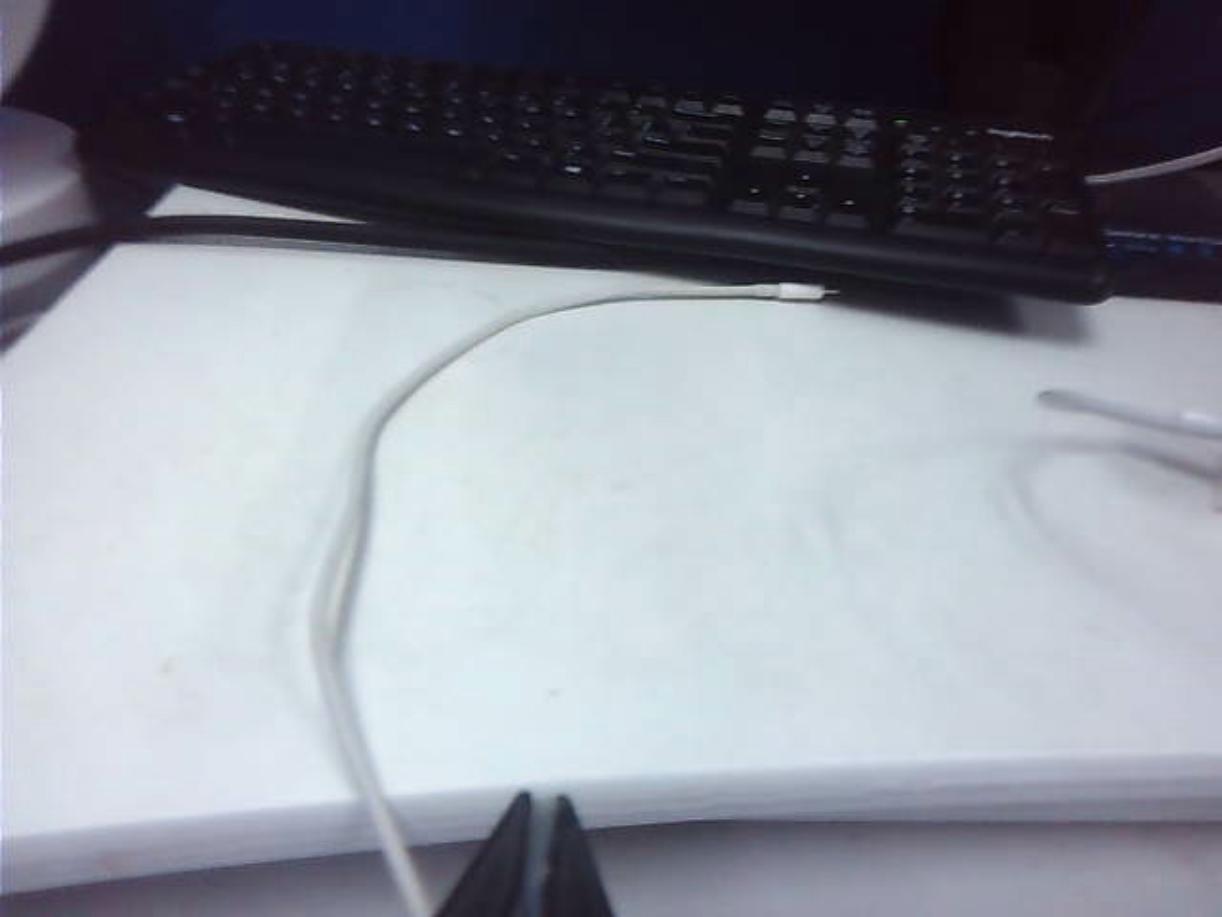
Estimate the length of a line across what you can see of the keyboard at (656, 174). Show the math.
Physical span ≈ 43.1 cm
Endpoints: (106, 119), (1092, 218)
Apparent span = √((1092 − 106)² + (218 − 119)²) = 991 px
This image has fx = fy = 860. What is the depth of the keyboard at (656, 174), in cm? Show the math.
Distance from the camera = focal length × physical span / apparent span = 860 × 43.1 / 991 = 37.4 cm
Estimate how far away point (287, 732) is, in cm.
17.7
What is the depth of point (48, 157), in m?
0.41
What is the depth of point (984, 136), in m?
0.41
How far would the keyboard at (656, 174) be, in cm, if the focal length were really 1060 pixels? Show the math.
Distance from the camera = focal length × physical span / apparent span = 1060 × 43.1 / 991 = 46.1 cm
